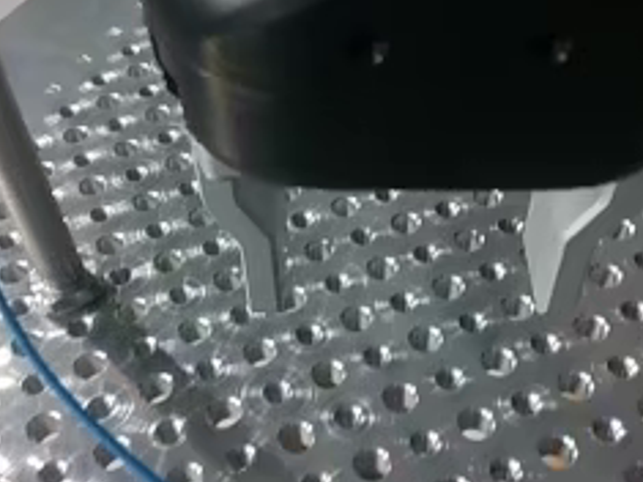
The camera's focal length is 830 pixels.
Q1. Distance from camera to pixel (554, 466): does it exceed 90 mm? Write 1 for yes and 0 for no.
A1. 1

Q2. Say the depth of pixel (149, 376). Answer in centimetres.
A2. It's 22.0 cm away.

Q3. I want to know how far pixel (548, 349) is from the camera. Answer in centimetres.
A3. The camera is 22.2 cm from pixel (548, 349).

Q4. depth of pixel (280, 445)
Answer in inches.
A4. It's roughly 8.0 in from the lens.

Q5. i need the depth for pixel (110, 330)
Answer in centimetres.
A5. The depth is 23.1 cm.

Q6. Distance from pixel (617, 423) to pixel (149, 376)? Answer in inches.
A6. Around 4.7 in, point to point.

